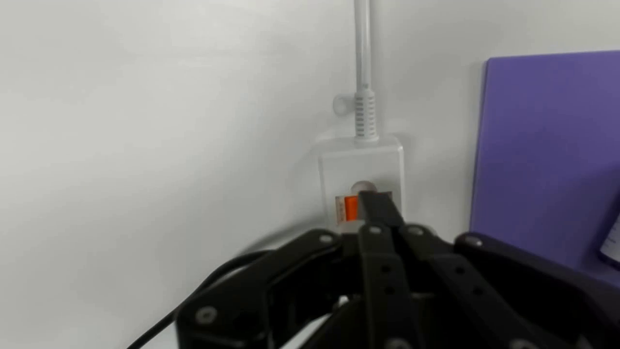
Tell me if the surface at (251, 123) is beyond 20 inches from the camera.
(a) No (b) Yes
(a) No
please estimate depth for the surface at (424, 259)
(a) 2.0 inches (b) 4.2 inches
(b) 4.2 inches
In the actual world, the surface at (598, 215) is how far from the surface at (251, 123)?
(a) 4.4 inches (b) 9.6 inches
(b) 9.6 inches
Let me check the distance from the surface at (250, 92) to the surface at (494, 301).
(a) 19.2 inches (b) 7.2 inches (c) 11.7 inches
(b) 7.2 inches
